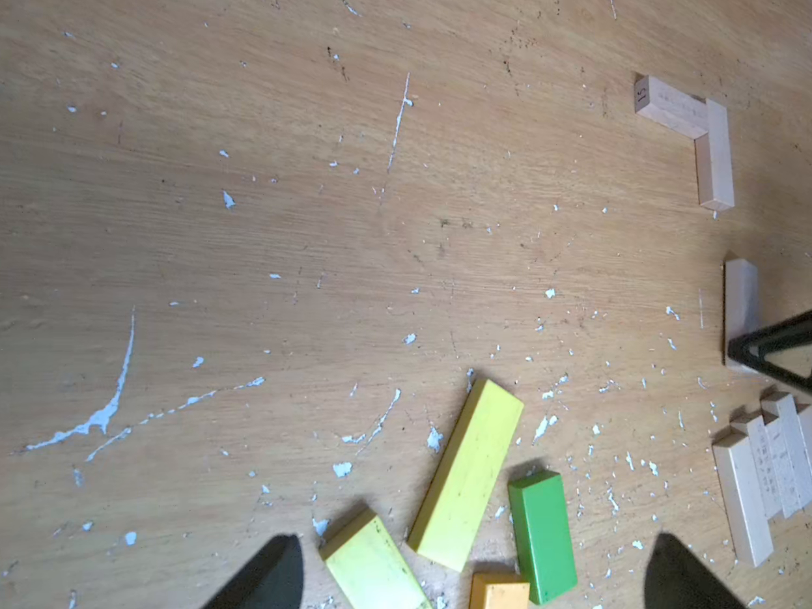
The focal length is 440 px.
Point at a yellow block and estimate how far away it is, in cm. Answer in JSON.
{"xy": [456, 503], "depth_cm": 22.7}
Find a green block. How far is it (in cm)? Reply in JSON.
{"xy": [538, 501], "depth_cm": 25.0}
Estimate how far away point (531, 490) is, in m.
0.250
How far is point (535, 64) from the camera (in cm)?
31.0
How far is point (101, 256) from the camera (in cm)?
17.9
